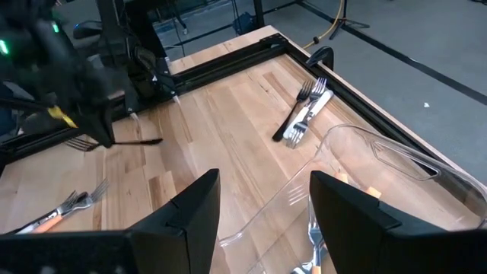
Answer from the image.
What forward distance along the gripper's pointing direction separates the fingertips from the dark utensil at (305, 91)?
17 inches
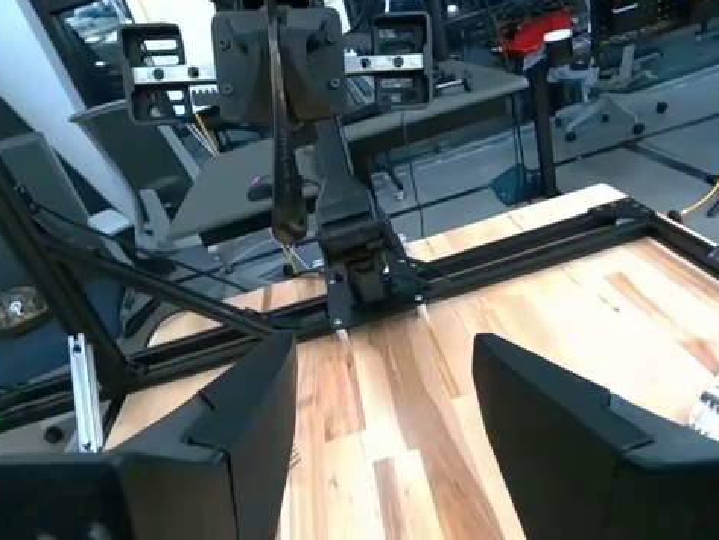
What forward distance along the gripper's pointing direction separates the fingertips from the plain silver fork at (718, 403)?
9 inches
